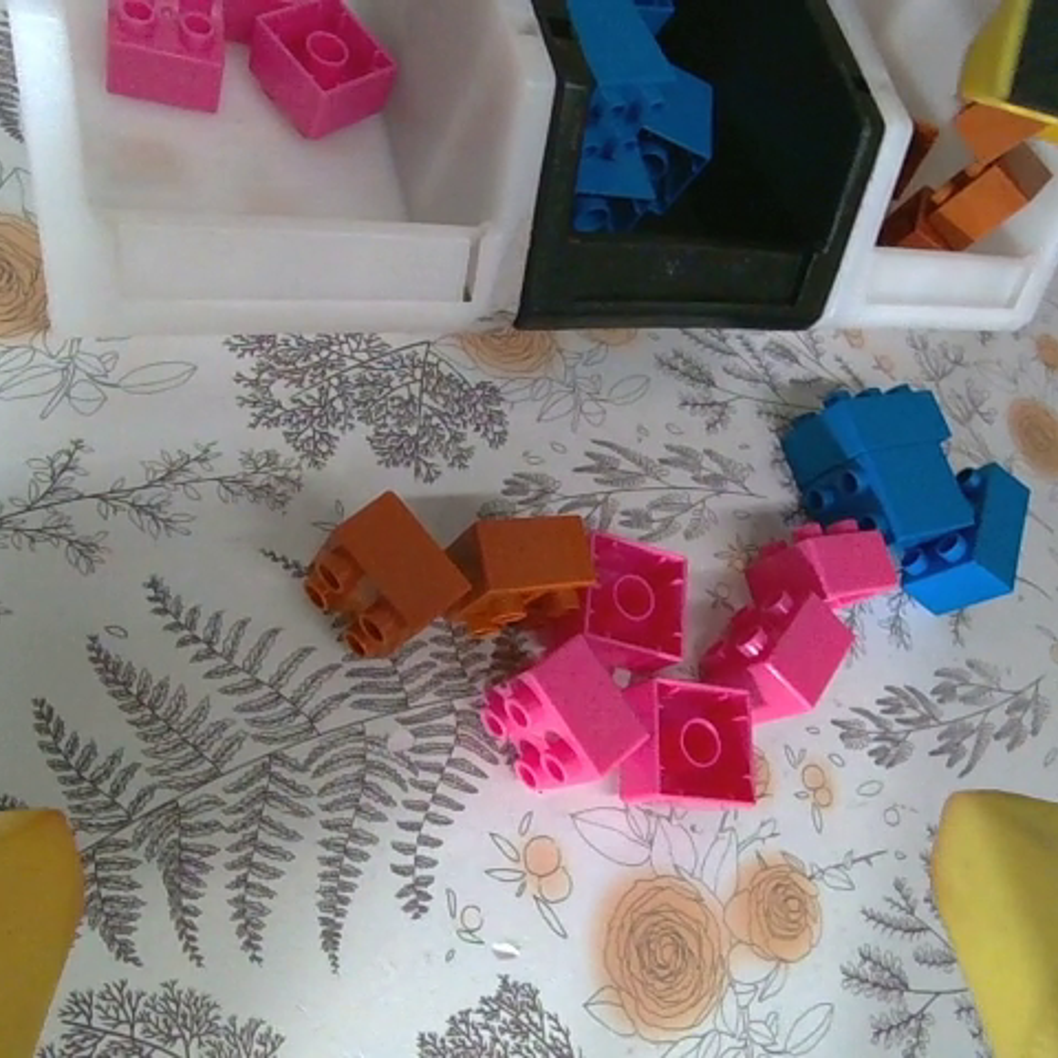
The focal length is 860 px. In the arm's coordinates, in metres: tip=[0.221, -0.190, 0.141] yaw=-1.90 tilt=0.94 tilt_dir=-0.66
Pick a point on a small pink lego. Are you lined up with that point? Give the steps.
Small pink lego: at (571, 726)
Spot straight below the gripper: (283, 881)
Error right in the image ≈ 0.059 m
Error up in the image ≈ 0.034 m
Image right, in the arm's axes = (cos(yaw), sin(yaw)) = (cos(-1.90), sin(-1.90)) = (-0.323, -0.946)
Image up, in the arm's axes = (-sin(yaw), cos(yaw)) = (0.946, -0.323)
Move = error right × image right + error up × image up = 0.059 × (-0.323, -0.946) + 0.034 × (0.946, -0.323) = (0.013, -0.067) m
Target = tip + move = (0.221, -0.190) + (0.013, -0.067) = (0.234, -0.257) m
Length of the move = √(0.013² + (-0.067)²) = 0.068 m
Lined up (within 0.02 m)? 0.068 ≥ 0.02, so no
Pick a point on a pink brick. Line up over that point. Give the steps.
Pink brick: at (164, 42)
Spot straight below the gripper: (283, 881)
Error right in the image ≈ -0.060 m
Error up in the image ≈ 0.218 m
Image right, in the arm's axes = (cos(yaw), sin(yaw)) = (cos(-1.90), sin(-1.90)) = (-0.323, -0.946)
Image up, in the arm's axes = (-sin(yaw), cos(yaw)) = (0.946, -0.323)
Move = error right × image right + error up × image up = -0.060 × (-0.323, -0.946) + 0.218 × (0.946, -0.323) = (0.226, -0.014) m
Target = tip + move = (0.221, -0.190) + (0.226, -0.014) = (0.447, -0.204) m
Length of the move = √(0.226² + (-0.014)²) = 0.226 m
Lined up already (within 0.02 m)? 0.226 ≥ 0.02, so no
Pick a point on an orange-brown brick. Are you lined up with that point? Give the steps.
Orange-brown brick: at (380, 571)
Spot straight below the gripper: (283, 881)
Error right in the image ≈ 0.010 m
Error up in the image ≈ 0.066 m
Image right, in the arm's axes = (cos(yaw), sin(yaw)) = (cos(-1.90), sin(-1.90)) = (-0.323, -0.946)
Image up, in the arm's axes = (-sin(yaw), cos(yaw)) = (0.946, -0.323)
Move = error right × image right + error up × image up = 0.010 × (-0.323, -0.946) + 0.066 × (0.946, -0.323) = (0.059, -0.031) m
Target = tip + move = (0.221, -0.190) + (0.059, -0.031) = (0.280, -0.221) m
Length of the move = √(0.059² + (-0.031)²) = 0.067 m
Lined up (within 0.02 m)? 0.067 ≥ 0.02, so no
